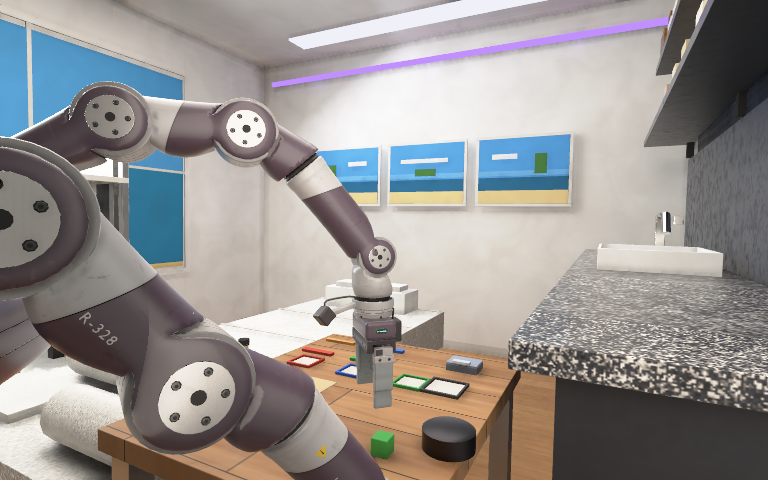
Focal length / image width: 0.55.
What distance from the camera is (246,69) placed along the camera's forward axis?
4.643 meters

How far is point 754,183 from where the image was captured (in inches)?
62.59

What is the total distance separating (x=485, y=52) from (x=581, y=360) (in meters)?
3.567

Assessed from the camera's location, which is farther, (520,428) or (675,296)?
(520,428)

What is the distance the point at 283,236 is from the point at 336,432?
15.008 ft

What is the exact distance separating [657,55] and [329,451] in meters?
3.795

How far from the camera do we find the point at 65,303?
0.876ft

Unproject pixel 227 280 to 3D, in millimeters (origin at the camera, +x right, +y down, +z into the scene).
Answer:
(-1628, 421, 4517)

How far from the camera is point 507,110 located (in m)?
3.683

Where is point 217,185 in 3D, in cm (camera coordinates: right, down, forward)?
(-167.0, -54.7, 435.6)

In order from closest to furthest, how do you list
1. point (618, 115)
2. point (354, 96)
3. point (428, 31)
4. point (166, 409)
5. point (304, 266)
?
point (166, 409), point (618, 115), point (428, 31), point (354, 96), point (304, 266)

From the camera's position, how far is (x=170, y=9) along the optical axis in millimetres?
3523

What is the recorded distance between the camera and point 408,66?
4083 mm

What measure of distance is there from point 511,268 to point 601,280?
7.312 feet

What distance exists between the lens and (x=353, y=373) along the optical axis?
105.8cm

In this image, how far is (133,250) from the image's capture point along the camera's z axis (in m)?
0.310

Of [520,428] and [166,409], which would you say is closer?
[166,409]

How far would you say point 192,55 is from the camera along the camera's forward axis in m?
4.042

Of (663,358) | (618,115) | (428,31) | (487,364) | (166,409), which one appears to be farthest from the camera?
(428,31)

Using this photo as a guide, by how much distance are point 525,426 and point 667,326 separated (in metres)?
1.907

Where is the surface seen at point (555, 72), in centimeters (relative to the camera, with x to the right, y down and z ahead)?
(138.3, -135.1, 350.1)

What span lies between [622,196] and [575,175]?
14.79 inches

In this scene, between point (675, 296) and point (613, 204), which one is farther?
point (613, 204)
